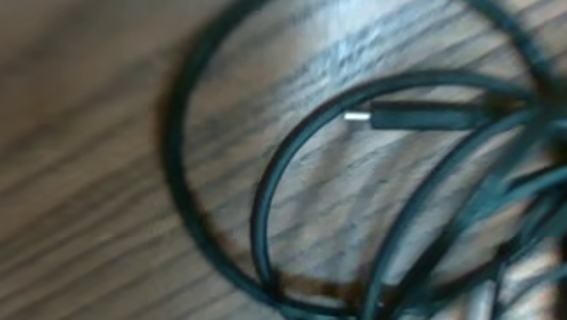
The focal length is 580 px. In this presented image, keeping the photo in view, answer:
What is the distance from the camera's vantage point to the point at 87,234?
155 mm

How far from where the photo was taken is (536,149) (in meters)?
0.155

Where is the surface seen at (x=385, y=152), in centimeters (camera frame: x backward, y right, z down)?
(-15.4, 2.8, -0.2)

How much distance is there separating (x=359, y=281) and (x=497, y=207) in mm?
45

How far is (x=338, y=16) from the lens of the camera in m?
0.146

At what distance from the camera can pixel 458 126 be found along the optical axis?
0.500ft

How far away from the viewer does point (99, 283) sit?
158 millimetres

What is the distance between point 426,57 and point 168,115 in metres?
0.067

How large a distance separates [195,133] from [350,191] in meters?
0.043

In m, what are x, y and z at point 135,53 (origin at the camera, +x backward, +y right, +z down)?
(-0.146, -0.034, -0.025)

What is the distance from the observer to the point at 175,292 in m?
0.160

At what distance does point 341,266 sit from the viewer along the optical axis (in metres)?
0.160

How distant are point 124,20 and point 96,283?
67 mm

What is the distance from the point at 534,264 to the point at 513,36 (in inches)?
2.68

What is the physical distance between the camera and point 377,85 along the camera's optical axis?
15.0 centimetres

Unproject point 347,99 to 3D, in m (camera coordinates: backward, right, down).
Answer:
(-0.150, 0.017, -0.015)

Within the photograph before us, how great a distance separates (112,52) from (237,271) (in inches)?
2.48

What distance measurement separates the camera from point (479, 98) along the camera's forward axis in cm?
15.2
